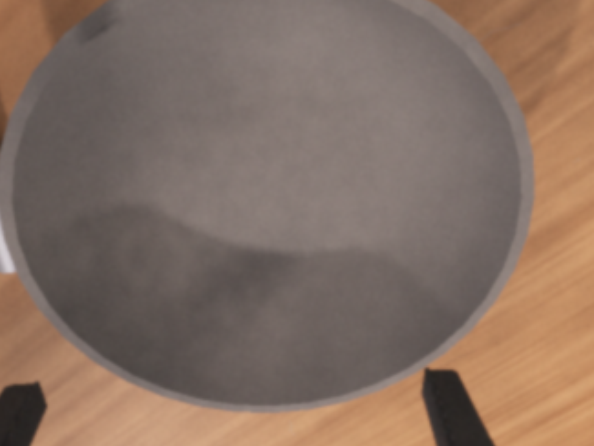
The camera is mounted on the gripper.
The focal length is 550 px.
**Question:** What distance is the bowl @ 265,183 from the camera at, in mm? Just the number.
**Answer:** 146

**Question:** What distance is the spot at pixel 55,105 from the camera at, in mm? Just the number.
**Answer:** 112

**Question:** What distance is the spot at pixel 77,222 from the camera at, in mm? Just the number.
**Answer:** 136

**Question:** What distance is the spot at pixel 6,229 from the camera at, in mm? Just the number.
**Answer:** 121

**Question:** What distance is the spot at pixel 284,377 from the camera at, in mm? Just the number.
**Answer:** 161

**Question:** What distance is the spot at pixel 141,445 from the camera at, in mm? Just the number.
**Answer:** 207

